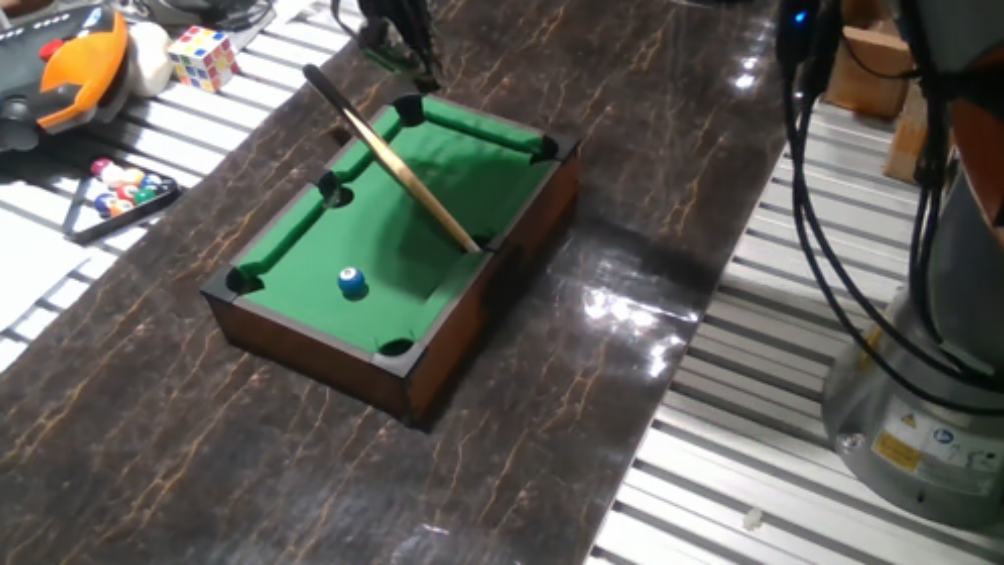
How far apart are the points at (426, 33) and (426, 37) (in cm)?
0.4
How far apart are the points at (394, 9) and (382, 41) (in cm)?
3.9
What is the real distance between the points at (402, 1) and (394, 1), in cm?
0.7
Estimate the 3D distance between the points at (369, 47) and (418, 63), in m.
0.068
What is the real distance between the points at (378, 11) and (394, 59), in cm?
5.3
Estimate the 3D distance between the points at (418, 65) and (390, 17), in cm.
6.0
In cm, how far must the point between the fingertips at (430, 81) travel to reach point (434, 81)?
1.8
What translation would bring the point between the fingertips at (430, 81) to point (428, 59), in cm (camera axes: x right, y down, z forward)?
0.0, -1.8, -1.2
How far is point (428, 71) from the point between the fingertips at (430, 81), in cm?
2.5
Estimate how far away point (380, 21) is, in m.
0.753
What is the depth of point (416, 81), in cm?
82.4
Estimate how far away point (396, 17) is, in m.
0.767
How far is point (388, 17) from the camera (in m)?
0.758
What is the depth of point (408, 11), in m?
0.776
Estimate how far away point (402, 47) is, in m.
0.769
